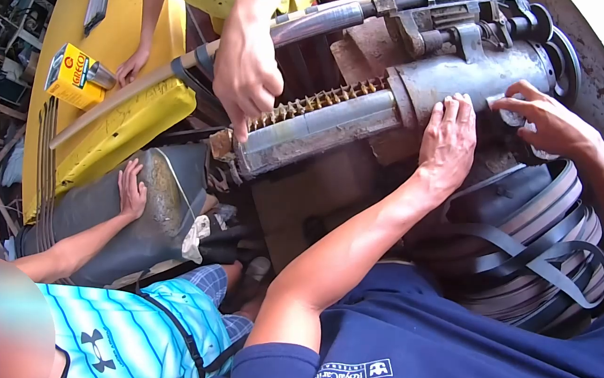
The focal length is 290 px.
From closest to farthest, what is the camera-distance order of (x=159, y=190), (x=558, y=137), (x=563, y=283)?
(x=558, y=137) → (x=563, y=283) → (x=159, y=190)

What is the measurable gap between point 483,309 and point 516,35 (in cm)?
57.0

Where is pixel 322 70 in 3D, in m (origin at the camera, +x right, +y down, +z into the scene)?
(0.066, -0.418, 0.962)

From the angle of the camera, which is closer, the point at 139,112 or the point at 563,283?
the point at 563,283

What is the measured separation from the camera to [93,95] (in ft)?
2.65

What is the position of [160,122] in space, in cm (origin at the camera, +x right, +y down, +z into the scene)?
(-47.4, -20.9, 85.7)

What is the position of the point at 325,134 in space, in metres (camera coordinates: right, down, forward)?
(0.035, -0.081, 0.427)

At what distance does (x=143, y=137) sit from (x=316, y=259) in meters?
0.85

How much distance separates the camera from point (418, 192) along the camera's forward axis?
0.33 meters

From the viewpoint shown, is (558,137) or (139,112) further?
(139,112)

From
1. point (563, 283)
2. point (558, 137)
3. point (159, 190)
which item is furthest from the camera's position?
point (159, 190)

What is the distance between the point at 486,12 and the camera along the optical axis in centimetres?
45.3

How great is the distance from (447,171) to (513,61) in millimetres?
262

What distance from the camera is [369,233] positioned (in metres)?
0.32

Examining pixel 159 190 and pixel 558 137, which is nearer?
pixel 558 137

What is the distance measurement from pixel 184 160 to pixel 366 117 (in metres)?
0.74

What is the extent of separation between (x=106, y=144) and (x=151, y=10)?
1.551 ft

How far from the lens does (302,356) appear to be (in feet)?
0.80

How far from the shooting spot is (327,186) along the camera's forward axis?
1.35 meters

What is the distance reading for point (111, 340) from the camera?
394mm

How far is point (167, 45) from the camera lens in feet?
2.61

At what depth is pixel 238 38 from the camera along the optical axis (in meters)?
0.31

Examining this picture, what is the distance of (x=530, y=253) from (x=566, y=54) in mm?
405
